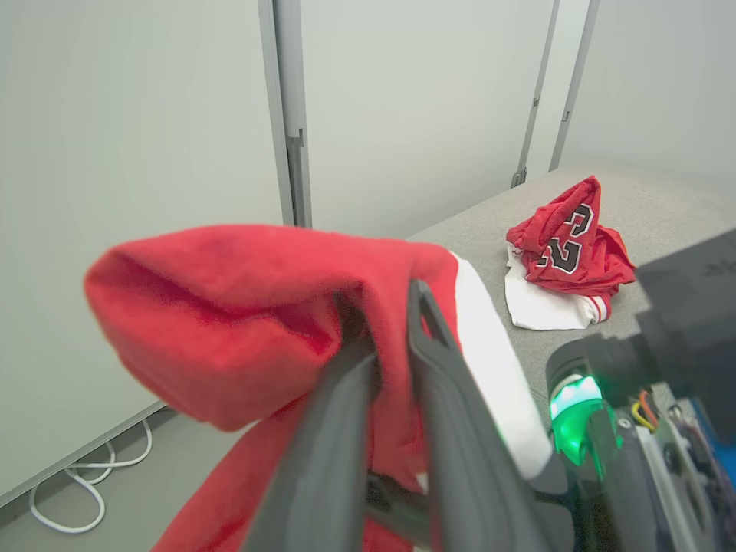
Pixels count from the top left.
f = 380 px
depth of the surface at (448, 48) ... 89.9 centimeters
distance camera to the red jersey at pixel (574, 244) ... 44.3 centimeters
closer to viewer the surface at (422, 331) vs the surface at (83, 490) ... the surface at (422, 331)
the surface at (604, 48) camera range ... 111.8 centimeters
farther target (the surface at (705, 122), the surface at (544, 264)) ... the surface at (705, 122)
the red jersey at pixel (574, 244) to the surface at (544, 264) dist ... 4.4 centimeters
